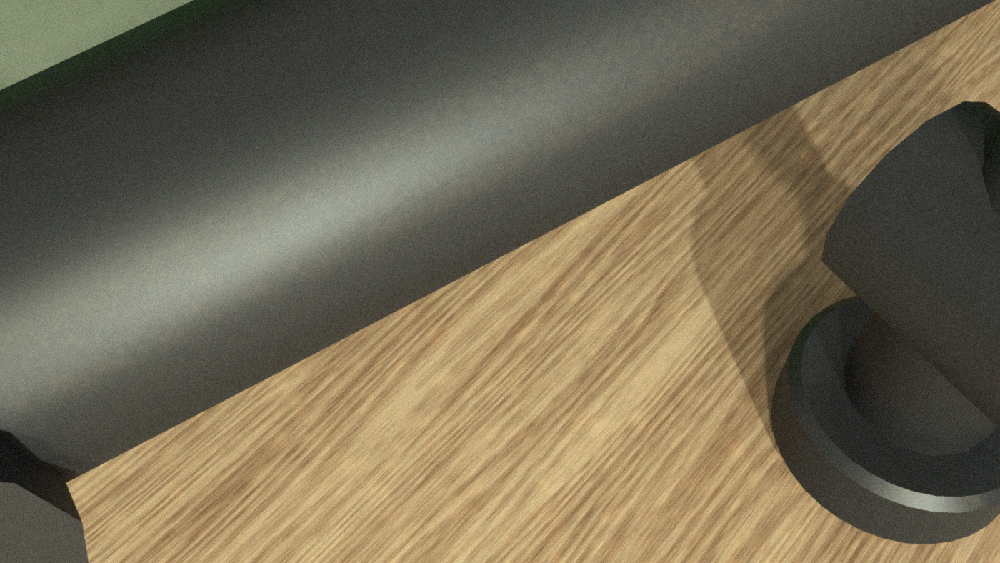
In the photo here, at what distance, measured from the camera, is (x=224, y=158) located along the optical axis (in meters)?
0.127

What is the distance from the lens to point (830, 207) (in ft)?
1.541

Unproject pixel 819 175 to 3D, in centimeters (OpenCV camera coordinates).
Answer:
(15.5, -5.2, 48.2)

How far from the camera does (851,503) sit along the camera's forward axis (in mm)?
358

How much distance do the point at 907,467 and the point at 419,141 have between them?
0.278m

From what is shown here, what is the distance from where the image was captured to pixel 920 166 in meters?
0.296

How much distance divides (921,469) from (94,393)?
0.299 metres

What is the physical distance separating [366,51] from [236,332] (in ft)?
0.137

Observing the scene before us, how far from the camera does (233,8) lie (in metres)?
0.135

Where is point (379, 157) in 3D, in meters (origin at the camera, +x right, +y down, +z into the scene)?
(-0.016, -0.016, 0.131)

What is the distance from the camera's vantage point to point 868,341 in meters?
0.346

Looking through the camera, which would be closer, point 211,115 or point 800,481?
point 211,115

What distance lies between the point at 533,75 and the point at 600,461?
0.273m

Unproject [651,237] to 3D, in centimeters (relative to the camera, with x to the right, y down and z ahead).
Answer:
(6.9, -2.0, 45.7)

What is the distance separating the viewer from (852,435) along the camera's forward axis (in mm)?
355

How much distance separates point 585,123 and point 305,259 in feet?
0.141

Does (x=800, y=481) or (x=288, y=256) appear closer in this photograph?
(x=288, y=256)

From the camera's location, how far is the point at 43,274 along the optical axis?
0.124 metres

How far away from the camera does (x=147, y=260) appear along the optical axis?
0.127 metres

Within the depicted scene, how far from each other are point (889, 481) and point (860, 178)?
18.6cm
